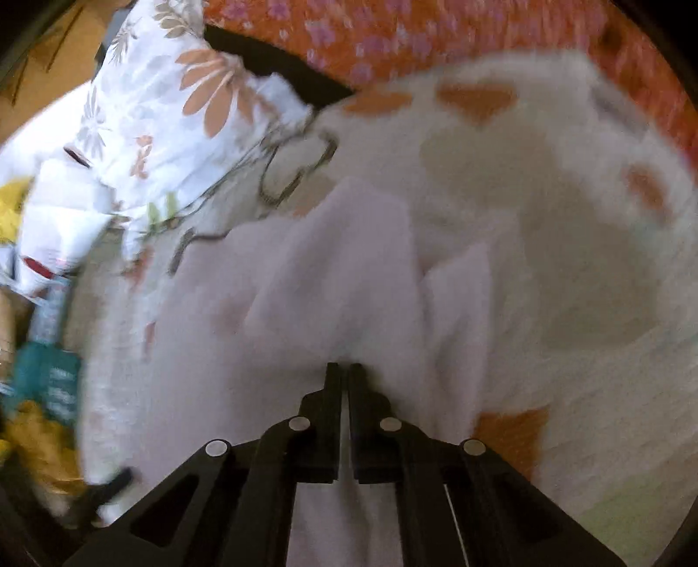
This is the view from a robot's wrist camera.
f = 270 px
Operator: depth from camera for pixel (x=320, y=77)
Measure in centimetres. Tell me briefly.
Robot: Close to 28.0 cm.
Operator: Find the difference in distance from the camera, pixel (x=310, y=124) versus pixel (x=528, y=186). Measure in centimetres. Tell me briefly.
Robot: Roughly 13.6 cm farther from the camera.
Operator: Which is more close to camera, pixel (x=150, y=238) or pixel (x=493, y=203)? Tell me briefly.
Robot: Pixel (x=493, y=203) is closest.
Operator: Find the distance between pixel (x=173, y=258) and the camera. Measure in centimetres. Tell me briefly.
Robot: About 32.1 cm from the camera.
